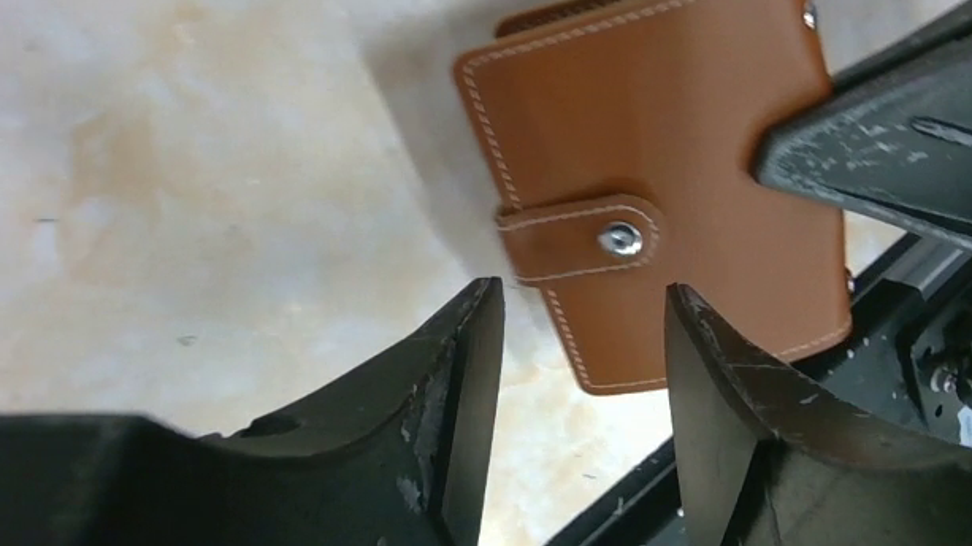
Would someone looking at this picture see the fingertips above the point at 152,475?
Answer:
yes
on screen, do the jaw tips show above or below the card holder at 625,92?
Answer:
below
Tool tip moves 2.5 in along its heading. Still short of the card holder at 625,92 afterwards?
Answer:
no
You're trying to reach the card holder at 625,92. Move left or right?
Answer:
right
